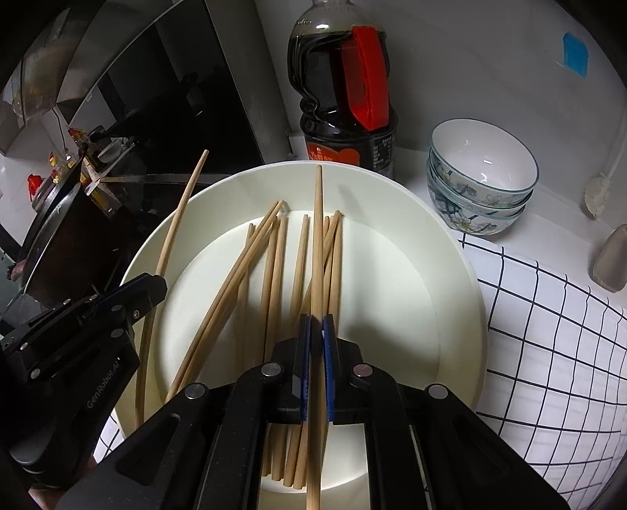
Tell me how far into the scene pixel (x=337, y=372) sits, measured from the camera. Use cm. 8.1 centimetres.
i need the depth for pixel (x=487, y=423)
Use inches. Its depth is about 5.2 inches.
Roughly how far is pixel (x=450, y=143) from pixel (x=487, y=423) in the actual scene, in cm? roughly 25.8 centimetres
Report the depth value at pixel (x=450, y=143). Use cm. Looks like 18.4 centimetres.
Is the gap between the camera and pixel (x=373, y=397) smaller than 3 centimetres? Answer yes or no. No.
